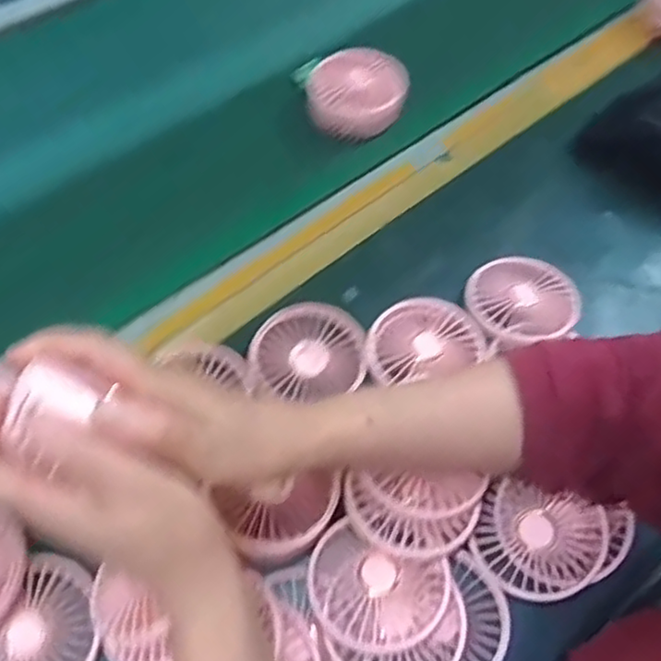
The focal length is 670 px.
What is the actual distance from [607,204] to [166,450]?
48.6 cm

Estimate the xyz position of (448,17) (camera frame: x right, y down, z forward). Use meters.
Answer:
(0.219, -0.582, 1.248)

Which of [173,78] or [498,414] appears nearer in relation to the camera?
[498,414]

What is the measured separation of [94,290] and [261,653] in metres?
0.503

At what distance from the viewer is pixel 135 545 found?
12.01 inches

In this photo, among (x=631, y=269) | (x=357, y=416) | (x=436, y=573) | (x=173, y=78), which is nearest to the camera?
(x=357, y=416)

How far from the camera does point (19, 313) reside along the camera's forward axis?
69.5cm

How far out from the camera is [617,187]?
2.020 ft

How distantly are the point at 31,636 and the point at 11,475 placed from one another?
6.53 inches

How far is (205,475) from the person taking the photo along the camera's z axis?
0.316m

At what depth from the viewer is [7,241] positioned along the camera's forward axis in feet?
2.265

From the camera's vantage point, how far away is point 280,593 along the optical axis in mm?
426

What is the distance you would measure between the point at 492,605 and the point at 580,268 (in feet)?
0.975

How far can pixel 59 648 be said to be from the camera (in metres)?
0.410

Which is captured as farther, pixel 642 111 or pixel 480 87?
pixel 480 87

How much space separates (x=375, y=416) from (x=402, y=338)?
0.174 meters

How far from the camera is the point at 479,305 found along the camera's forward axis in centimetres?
53.9

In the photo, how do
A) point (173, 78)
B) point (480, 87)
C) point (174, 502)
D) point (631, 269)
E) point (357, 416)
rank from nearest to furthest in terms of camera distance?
point (174, 502), point (357, 416), point (631, 269), point (173, 78), point (480, 87)

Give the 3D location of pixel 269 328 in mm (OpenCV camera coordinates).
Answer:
(-48, -2, 530)

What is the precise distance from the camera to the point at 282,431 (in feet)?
1.108

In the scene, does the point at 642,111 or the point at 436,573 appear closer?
the point at 436,573

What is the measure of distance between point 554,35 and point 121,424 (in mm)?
1083

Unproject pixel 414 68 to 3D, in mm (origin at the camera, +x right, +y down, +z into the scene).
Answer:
(171, -529, 1358)
